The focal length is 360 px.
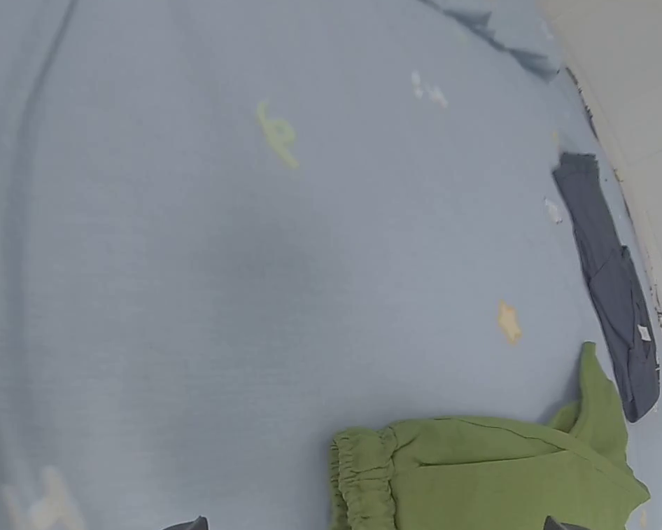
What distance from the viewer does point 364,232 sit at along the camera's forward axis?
23.2 cm

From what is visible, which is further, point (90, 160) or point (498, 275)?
point (498, 275)

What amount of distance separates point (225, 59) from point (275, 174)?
9.5 centimetres

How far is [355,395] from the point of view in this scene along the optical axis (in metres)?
0.183

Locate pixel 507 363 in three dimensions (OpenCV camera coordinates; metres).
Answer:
(0.142, 0.075, 0.262)

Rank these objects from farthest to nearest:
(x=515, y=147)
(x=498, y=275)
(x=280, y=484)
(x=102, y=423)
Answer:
(x=515, y=147)
(x=498, y=275)
(x=280, y=484)
(x=102, y=423)

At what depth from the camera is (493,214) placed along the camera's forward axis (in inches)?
13.08

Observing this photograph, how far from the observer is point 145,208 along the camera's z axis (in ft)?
0.548

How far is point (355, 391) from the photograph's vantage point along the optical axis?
184 millimetres

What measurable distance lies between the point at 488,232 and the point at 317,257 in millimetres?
186

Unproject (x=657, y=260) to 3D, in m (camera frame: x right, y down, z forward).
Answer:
(0.784, -0.056, 0.686)

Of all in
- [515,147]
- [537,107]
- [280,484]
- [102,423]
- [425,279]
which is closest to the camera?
[102,423]

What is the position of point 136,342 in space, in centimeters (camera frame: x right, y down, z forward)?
(-8.2, 2.9, 14.1)

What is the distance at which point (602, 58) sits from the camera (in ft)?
2.687

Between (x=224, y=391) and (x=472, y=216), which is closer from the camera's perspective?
(x=224, y=391)

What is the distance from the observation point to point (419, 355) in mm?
216

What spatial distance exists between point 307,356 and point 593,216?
0.549 m

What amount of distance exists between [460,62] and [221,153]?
1.271 feet

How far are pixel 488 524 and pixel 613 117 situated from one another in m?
1.083

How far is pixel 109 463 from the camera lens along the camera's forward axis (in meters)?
0.116

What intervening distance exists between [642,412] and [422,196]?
1.561ft

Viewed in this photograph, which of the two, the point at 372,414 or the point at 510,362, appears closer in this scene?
the point at 372,414

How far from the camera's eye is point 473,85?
0.432 meters
